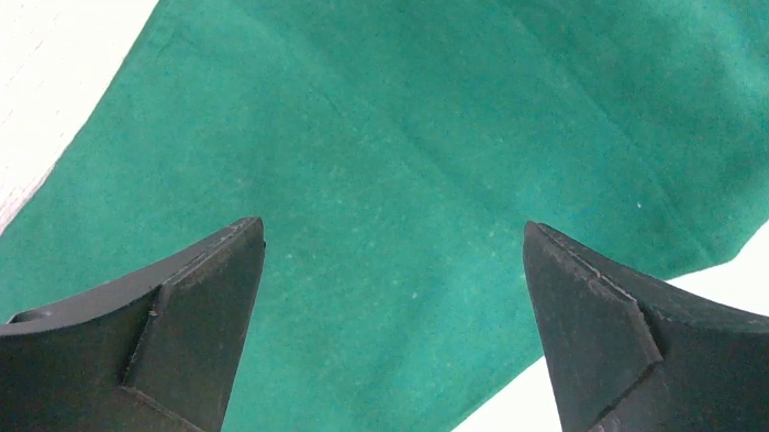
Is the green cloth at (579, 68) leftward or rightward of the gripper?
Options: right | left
right
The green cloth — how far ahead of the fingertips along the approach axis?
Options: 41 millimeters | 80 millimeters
80 millimeters
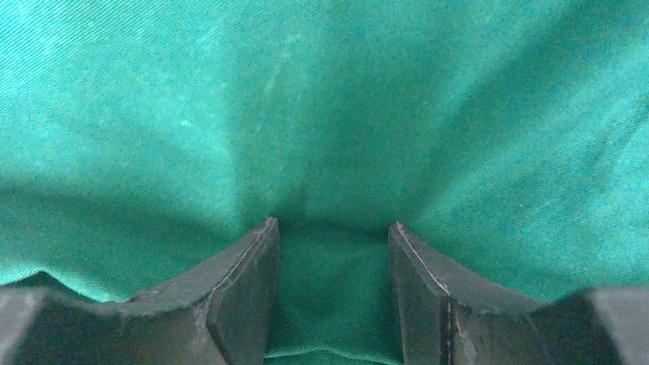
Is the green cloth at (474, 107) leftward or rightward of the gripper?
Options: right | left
right
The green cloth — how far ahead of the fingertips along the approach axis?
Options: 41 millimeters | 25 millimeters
41 millimeters
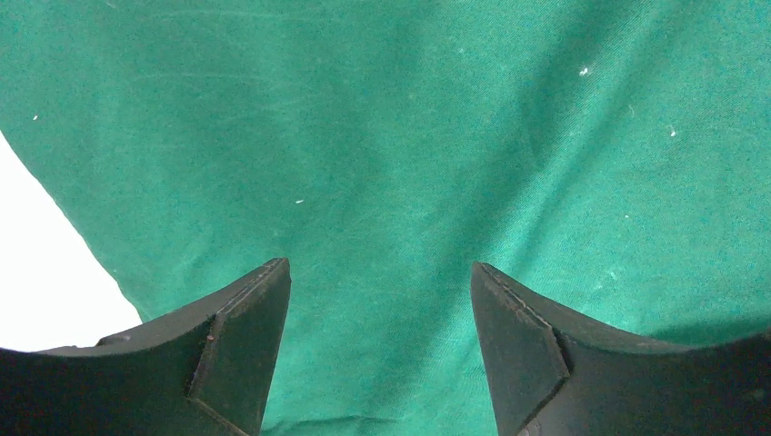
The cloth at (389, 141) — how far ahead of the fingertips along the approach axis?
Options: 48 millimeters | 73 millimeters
73 millimeters
